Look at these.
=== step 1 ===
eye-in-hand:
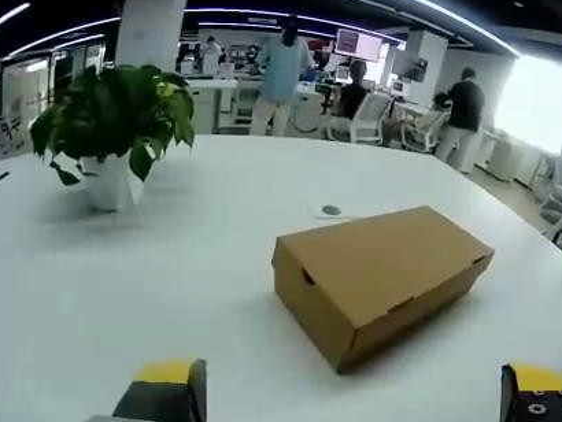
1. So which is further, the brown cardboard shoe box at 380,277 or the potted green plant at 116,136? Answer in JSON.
{"estimate": "potted green plant"}
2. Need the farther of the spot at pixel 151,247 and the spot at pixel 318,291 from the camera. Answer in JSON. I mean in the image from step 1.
{"estimate": "spot at pixel 151,247"}
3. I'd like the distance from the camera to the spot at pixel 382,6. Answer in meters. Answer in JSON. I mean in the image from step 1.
{"estimate_m": 3.666}
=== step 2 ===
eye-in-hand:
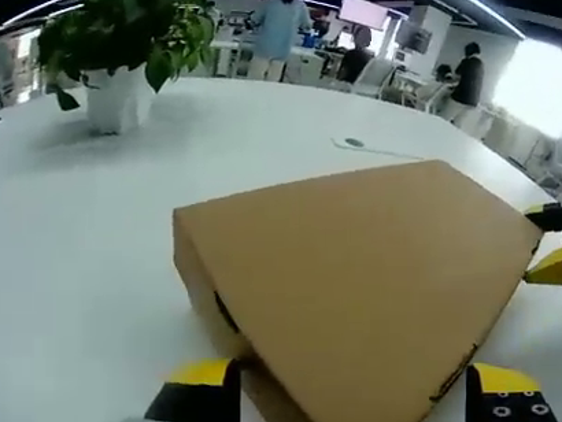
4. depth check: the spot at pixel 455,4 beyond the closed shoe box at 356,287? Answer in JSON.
{"estimate": true}
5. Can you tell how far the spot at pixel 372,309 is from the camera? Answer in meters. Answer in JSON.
{"estimate_m": 0.110}
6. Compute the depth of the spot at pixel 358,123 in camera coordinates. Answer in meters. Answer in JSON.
{"estimate_m": 0.692}
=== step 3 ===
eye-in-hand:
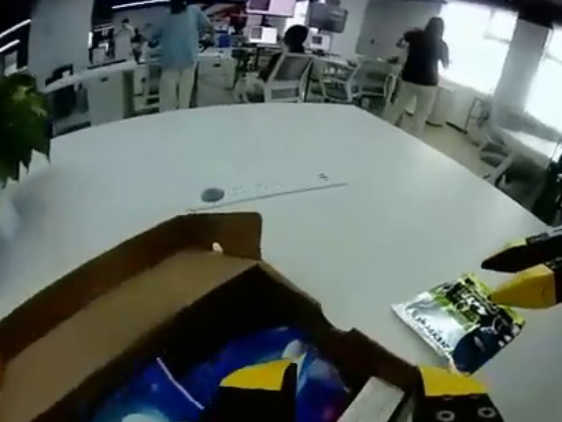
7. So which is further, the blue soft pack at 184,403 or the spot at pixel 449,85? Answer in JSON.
{"estimate": "spot at pixel 449,85"}
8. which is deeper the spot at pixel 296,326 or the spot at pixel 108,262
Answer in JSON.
{"estimate": "spot at pixel 108,262"}
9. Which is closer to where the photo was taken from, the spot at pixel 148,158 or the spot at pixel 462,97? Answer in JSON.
{"estimate": "spot at pixel 148,158"}
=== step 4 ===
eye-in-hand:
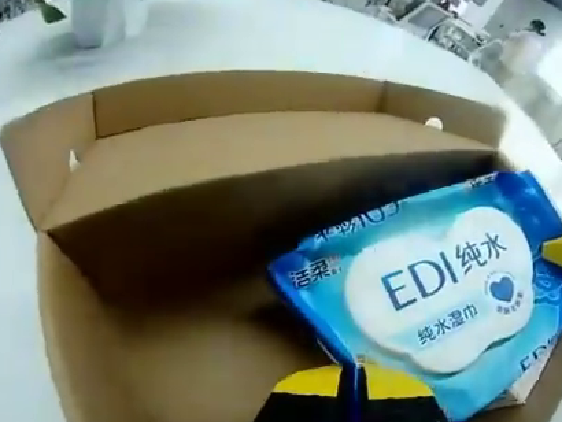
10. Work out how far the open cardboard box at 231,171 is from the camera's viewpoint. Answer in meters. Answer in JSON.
{"estimate_m": 0.108}
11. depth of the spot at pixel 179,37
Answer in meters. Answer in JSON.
{"estimate_m": 0.370}
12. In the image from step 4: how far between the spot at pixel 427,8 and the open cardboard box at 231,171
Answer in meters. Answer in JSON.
{"estimate_m": 2.444}
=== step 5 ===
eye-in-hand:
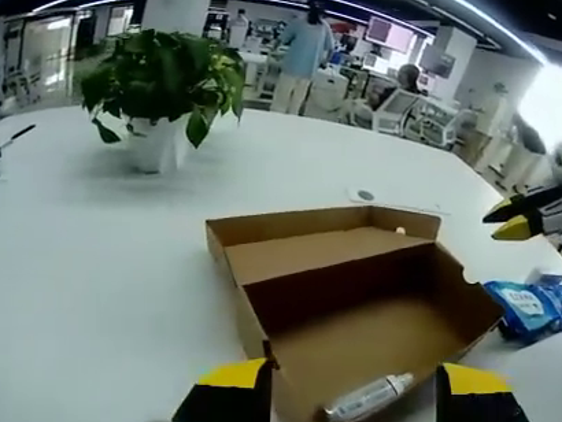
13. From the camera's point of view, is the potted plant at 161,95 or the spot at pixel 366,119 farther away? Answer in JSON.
{"estimate": "spot at pixel 366,119"}
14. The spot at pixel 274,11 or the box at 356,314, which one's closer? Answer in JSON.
{"estimate": "box at 356,314"}
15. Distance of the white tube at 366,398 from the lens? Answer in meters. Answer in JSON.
{"estimate_m": 0.229}
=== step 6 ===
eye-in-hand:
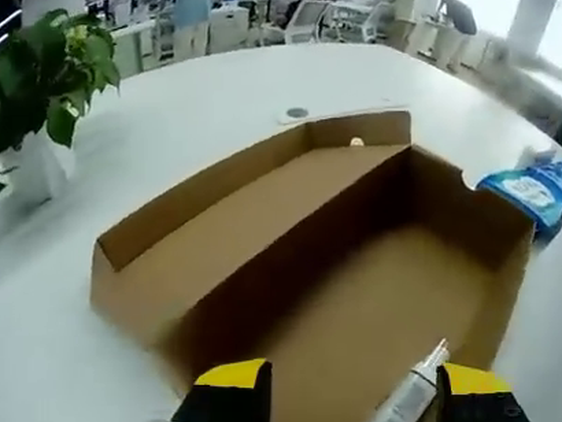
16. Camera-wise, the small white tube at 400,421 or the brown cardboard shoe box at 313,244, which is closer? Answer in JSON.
{"estimate": "small white tube"}
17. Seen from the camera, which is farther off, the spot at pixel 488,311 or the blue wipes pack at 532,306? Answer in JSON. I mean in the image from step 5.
{"estimate": "blue wipes pack at 532,306"}
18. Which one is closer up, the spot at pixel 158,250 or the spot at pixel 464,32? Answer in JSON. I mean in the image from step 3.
{"estimate": "spot at pixel 158,250"}
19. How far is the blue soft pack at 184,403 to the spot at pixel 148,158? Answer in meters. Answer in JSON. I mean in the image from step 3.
{"estimate_m": 0.537}
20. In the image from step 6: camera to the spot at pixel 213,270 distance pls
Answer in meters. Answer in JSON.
{"estimate_m": 0.180}
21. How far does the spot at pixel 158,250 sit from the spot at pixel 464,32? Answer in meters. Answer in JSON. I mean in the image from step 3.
{"estimate_m": 5.034}
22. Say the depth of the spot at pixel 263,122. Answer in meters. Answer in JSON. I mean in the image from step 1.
{"estimate_m": 2.691}
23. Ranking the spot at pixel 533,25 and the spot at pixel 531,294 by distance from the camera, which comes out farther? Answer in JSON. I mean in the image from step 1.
{"estimate": "spot at pixel 533,25"}
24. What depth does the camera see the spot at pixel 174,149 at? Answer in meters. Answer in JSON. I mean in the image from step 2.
{"estimate_m": 0.436}
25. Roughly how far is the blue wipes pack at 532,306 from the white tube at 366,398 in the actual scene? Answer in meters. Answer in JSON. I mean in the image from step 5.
{"estimate_m": 0.368}
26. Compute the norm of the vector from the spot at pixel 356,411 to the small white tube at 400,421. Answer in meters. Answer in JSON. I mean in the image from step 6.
{"estimate_m": 0.039}
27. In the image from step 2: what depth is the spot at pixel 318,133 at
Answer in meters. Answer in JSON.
{"estimate_m": 0.578}
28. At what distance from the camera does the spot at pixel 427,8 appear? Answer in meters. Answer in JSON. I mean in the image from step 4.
{"estimate_m": 1.638}
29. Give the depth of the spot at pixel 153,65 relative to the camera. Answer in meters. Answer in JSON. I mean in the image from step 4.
{"estimate_m": 0.310}
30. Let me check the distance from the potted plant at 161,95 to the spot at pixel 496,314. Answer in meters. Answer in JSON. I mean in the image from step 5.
{"estimate_m": 0.607}
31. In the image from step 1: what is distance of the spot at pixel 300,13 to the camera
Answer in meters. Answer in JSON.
{"estimate_m": 4.897}
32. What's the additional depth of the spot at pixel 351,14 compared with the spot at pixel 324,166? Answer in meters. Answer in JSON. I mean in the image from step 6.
{"estimate_m": 2.392}
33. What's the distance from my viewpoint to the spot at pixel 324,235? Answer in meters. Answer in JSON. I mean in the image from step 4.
{"estimate_m": 0.126}
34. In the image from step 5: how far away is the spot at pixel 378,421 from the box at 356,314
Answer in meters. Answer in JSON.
{"estimate_m": 0.147}
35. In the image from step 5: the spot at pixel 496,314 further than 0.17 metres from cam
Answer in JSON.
{"estimate": true}
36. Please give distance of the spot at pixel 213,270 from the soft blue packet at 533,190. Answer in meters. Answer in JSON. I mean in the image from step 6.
{"estimate_m": 0.428}
